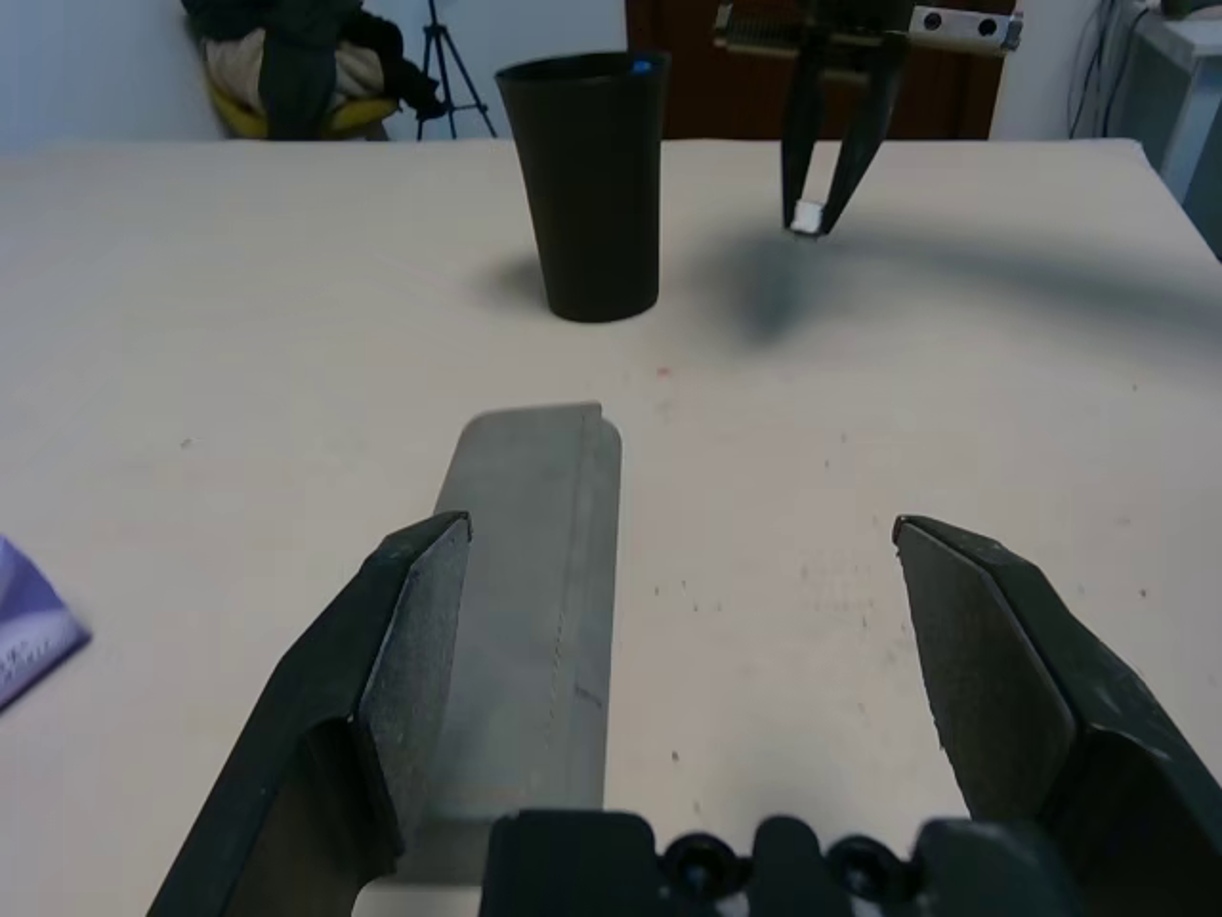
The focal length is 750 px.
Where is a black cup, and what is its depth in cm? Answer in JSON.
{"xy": [583, 113], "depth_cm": 31.3}
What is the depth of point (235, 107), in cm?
152.5
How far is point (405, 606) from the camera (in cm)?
9.2
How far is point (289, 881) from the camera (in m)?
0.067
